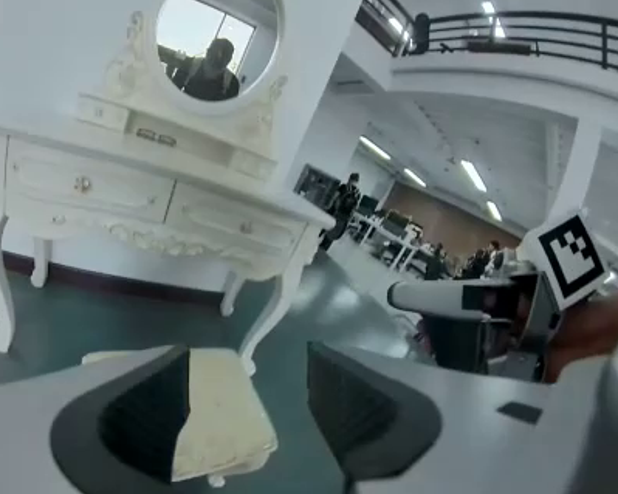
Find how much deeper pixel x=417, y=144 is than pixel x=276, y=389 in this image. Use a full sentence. Relative to the camera, pixel x=417, y=144 is deeper than pixel x=276, y=389 by 3593 millimeters.
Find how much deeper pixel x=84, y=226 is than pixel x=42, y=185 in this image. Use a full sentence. Relative to the camera, pixel x=84, y=226 is deeper than pixel x=42, y=185 by 96 millimeters.
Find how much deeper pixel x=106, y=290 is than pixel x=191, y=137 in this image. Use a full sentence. Relative to the camera, pixel x=106, y=290 is deeper than pixel x=191, y=137 by 154 millimeters.
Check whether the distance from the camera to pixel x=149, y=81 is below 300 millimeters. No.
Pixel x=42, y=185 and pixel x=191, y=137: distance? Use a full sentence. The segment joining pixel x=42, y=185 and pixel x=191, y=137 has a length of 502 millimeters.
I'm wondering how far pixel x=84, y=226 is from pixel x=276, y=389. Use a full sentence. The straight-line distance between pixel x=276, y=389 and pixel x=84, y=226 is 963 millimeters.
